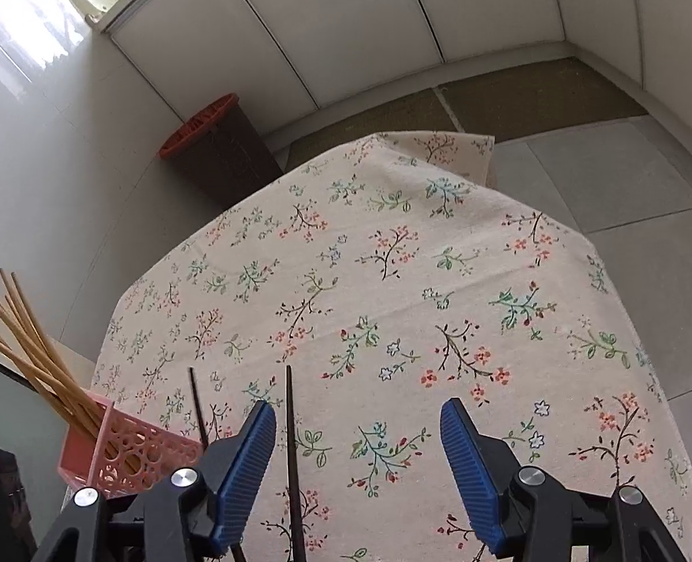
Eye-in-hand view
camera proximity the spot at (469,557) vs the spot at (522,489) ... the spot at (522,489)
the spot at (62,375) depth estimate ... 18.8 centimetres
the spot at (232,189) camera range ... 92.5 centimetres
3D distance between the spot at (232,189) and the spot at (469,557) ... 96.0 centimetres
direct distance the spot at (272,231)–the spot at (316,174) ... 8.1 centimetres
range to the spot at (272,231) ... 36.9 centimetres
camera-to-spot at (316,174) distance ... 38.4 centimetres
the spot at (292,299) z distance from camera ... 30.8 centimetres
